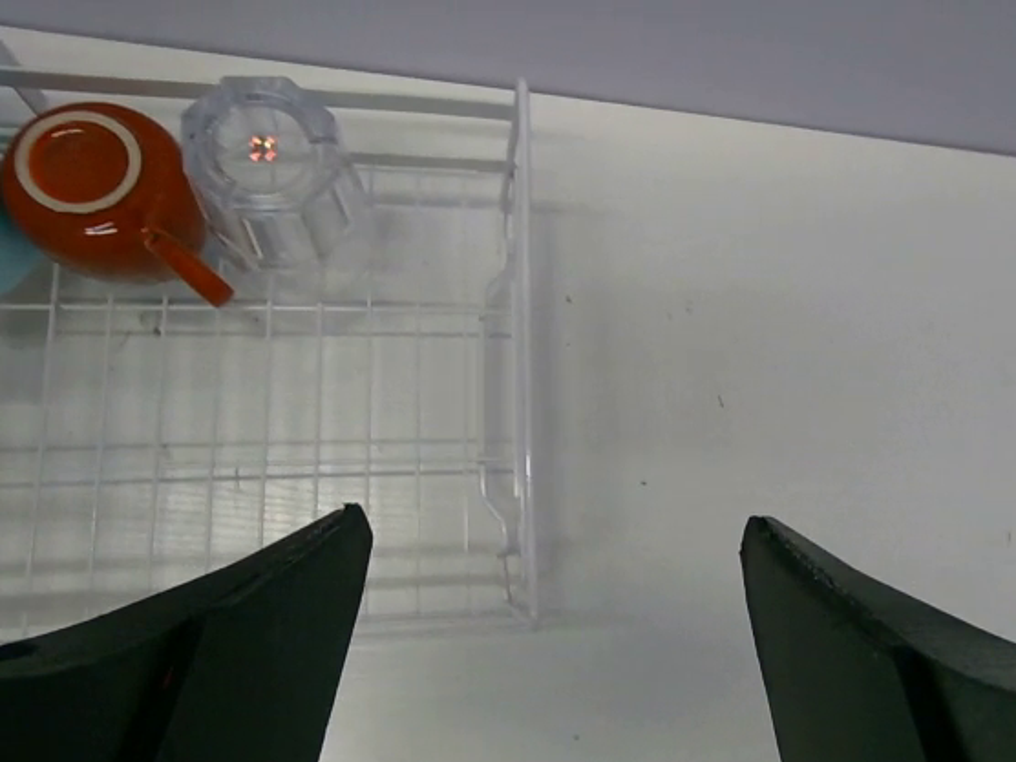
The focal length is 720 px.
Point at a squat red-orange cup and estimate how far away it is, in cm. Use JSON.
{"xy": [84, 183], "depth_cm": 31.8}
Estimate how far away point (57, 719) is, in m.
0.06
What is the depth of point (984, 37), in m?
0.43
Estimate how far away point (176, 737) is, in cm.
8.1
